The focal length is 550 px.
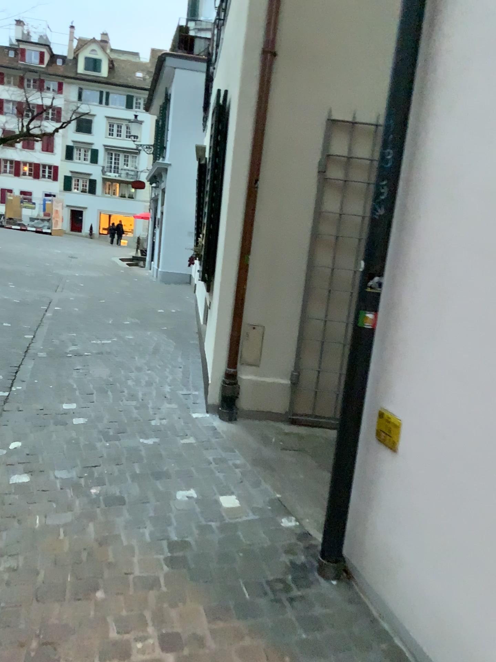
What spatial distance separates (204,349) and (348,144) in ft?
5.75

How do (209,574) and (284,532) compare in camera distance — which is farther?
(284,532)

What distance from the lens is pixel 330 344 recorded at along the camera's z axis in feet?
12.9

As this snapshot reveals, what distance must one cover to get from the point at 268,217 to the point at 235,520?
2075mm

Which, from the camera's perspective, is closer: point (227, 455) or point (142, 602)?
point (142, 602)

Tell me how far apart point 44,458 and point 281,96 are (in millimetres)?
2704

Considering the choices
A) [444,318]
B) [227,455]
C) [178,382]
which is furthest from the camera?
[178,382]

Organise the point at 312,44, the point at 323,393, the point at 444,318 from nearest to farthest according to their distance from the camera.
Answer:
the point at 444,318 < the point at 312,44 < the point at 323,393

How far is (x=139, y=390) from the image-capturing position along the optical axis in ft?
14.1

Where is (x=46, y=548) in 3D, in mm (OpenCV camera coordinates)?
(-801, 896, 2184)

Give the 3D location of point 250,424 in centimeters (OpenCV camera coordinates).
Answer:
(3, 71, 389)

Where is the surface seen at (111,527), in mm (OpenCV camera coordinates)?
(-590, 883, 2373)

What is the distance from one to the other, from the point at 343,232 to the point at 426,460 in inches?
89.1

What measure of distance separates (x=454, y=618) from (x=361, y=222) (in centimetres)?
262

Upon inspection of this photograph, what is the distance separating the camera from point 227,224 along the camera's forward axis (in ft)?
12.4

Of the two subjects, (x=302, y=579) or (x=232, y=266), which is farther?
(x=232, y=266)

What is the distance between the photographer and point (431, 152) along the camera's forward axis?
185cm

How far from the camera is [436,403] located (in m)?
1.75

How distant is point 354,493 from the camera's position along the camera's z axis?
2.21 m

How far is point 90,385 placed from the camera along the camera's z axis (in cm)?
434

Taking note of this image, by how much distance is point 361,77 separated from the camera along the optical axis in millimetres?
3590

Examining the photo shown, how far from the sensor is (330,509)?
2148 mm

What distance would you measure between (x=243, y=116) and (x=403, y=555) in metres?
2.82
